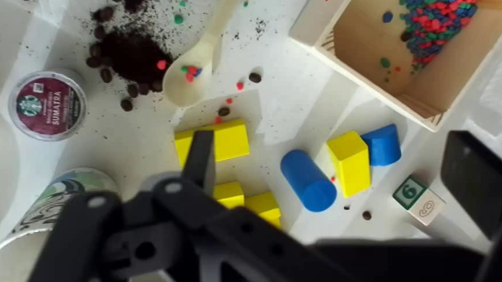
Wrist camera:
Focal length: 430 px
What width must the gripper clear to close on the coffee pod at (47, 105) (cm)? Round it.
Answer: Roughly 5 cm.
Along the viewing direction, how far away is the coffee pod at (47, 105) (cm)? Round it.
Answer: Roughly 29 cm.
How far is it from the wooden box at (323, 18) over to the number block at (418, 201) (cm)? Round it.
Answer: Roughly 21 cm.
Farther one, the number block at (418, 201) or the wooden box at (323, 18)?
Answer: The number block.
